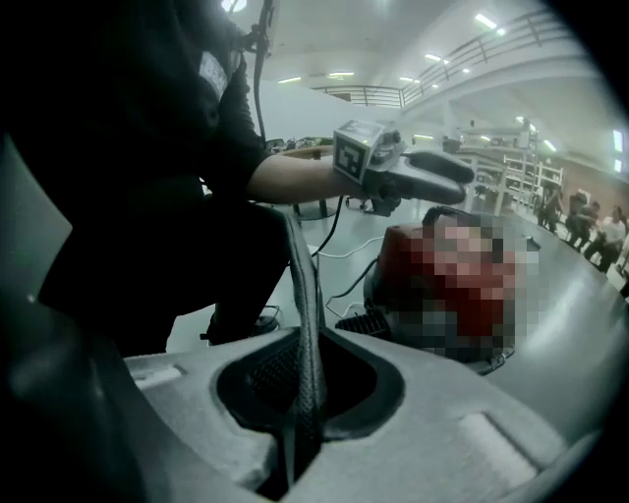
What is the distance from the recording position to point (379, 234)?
3.793ft

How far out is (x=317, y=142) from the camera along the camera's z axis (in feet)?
4.414

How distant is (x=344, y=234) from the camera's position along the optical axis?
1.237 meters

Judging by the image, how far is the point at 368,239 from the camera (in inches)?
43.55

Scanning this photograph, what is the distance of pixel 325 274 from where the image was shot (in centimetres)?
82.3

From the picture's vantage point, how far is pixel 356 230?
1.268m

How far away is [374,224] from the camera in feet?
4.394

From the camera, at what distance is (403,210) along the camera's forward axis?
1618 millimetres

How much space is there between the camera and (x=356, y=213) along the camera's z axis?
1.673 meters
